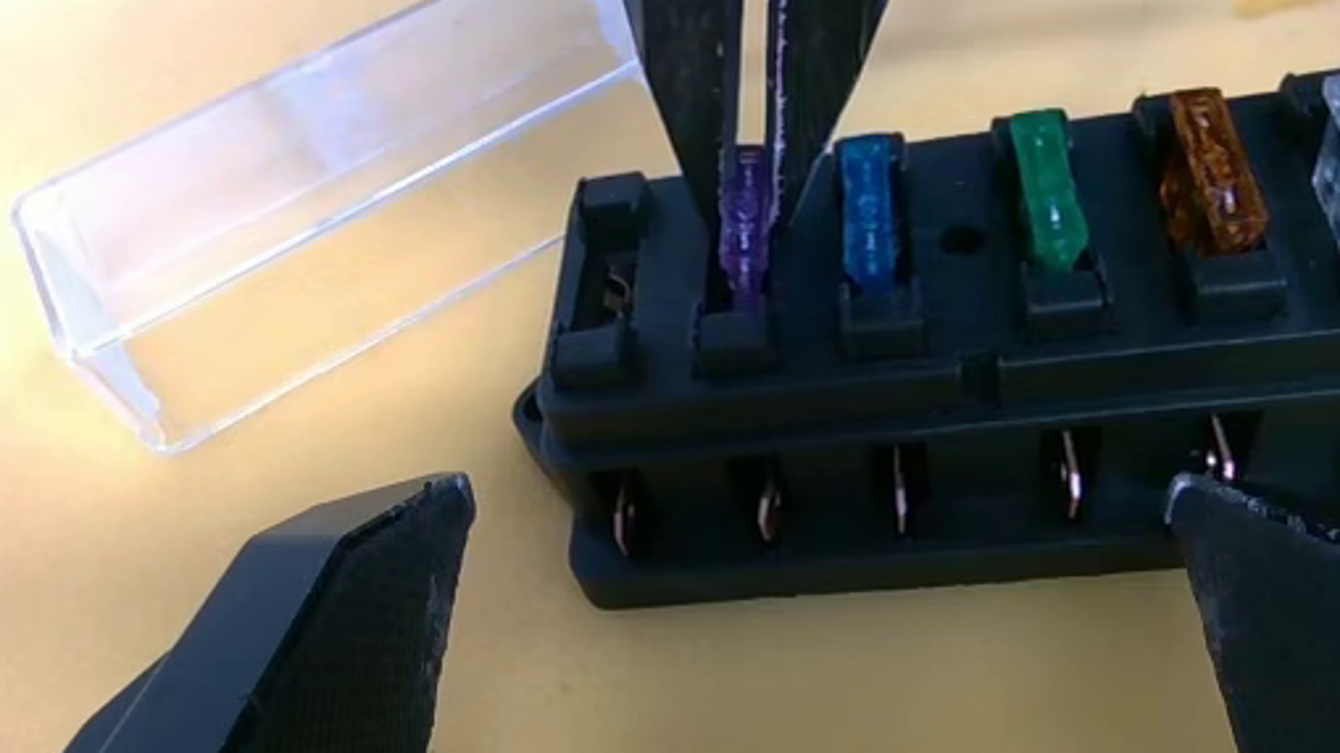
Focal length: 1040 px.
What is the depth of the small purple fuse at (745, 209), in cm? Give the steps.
Physical size ~ 1.7 cm
Endpoints: (745, 146), (745, 306)
Size in pixels = 306 - 146 = 160 px
Depth = focal length * physical size / size in pixels = 1040 * 1.7 / 160 = 11.1 cm
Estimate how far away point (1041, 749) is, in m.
0.105
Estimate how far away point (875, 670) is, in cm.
11.4
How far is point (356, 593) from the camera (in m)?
0.074
